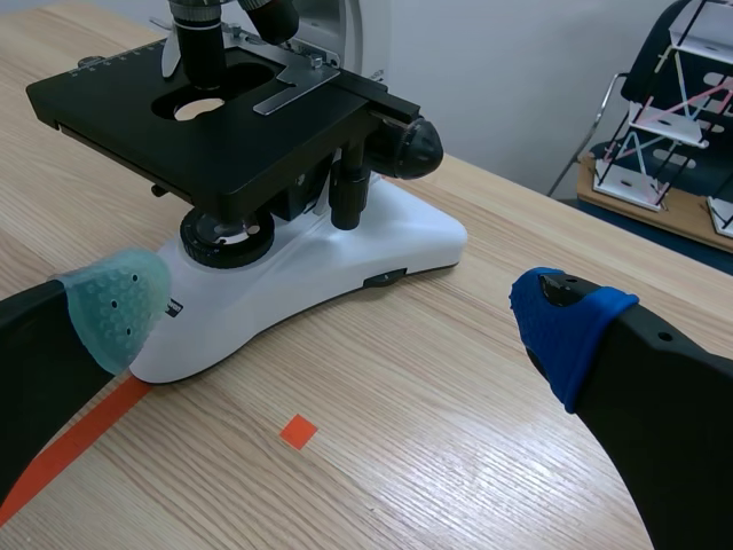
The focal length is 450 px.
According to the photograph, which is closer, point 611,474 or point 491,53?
point 611,474

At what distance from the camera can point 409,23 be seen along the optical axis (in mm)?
1223

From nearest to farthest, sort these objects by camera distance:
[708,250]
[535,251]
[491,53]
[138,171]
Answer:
[138,171], [535,251], [708,250], [491,53]

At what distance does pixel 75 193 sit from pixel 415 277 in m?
0.34

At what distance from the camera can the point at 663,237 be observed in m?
1.04

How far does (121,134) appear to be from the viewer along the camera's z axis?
8.12 inches

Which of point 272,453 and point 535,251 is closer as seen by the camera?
point 272,453

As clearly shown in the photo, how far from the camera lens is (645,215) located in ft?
3.43

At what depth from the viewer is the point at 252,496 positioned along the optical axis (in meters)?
0.28

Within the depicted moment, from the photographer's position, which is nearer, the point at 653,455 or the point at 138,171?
the point at 653,455

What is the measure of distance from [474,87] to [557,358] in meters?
1.37

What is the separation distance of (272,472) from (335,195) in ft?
0.61

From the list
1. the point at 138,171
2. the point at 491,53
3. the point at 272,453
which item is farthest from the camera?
the point at 491,53

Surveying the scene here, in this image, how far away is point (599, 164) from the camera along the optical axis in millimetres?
1135

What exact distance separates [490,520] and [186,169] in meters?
0.27

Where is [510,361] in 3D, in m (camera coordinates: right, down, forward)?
(0.113, 0.074, 0.370)

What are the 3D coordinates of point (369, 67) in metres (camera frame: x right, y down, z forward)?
(-0.003, -0.141, 0.306)

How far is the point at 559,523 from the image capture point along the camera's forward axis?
0.953 feet

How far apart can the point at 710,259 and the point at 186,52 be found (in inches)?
46.35

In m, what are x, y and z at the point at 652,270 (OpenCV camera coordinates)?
(0.294, -0.002, 0.469)

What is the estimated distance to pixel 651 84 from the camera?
39.41 inches

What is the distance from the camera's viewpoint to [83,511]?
260mm

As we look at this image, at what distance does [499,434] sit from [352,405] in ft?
0.36
